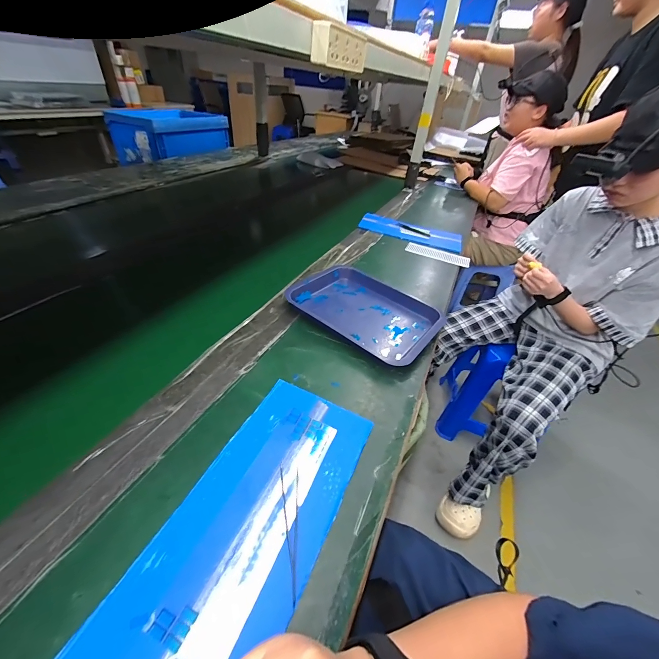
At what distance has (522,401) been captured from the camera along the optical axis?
32.64 inches

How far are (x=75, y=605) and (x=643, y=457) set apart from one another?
1.973 metres

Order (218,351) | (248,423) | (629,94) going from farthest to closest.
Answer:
(629,94) > (218,351) > (248,423)

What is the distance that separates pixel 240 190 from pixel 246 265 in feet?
1.500

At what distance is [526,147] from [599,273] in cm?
79.5

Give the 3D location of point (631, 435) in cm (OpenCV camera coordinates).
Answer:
(139.8, 49.2, 140.6)

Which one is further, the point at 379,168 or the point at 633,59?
the point at 379,168

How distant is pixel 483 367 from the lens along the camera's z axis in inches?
46.45

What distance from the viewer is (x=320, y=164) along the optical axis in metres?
1.749

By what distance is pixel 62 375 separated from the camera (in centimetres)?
100.5

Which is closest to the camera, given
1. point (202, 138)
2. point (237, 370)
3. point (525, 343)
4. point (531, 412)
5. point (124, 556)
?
point (124, 556)

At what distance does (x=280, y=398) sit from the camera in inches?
17.42

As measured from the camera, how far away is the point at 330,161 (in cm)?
175.7

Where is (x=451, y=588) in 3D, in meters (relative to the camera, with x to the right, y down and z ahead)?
(0.141, 0.299, 0.351)

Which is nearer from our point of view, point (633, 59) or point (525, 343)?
point (525, 343)

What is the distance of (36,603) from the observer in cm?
26.3

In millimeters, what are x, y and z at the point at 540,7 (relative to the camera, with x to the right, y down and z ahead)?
(1063, -1625, 1534)

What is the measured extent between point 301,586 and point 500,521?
1062 millimetres

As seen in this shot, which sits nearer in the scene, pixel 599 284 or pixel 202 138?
pixel 599 284

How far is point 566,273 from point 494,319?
0.797ft

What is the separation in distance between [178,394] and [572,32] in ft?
8.169

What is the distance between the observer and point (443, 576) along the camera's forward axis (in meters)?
0.359

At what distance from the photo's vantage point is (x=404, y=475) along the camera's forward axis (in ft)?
3.647
